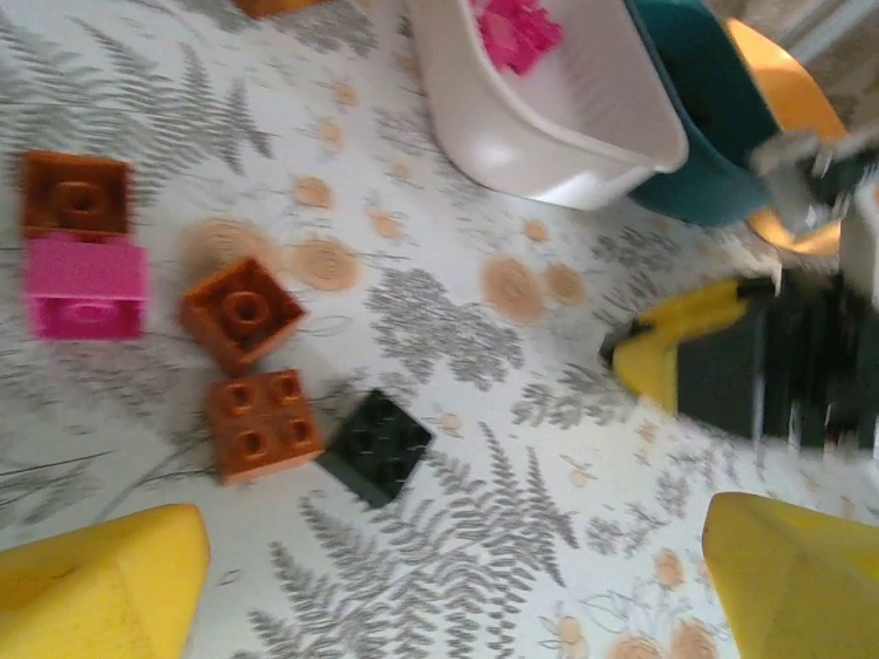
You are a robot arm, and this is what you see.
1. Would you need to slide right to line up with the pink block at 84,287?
No
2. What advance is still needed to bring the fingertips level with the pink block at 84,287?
7.7 cm
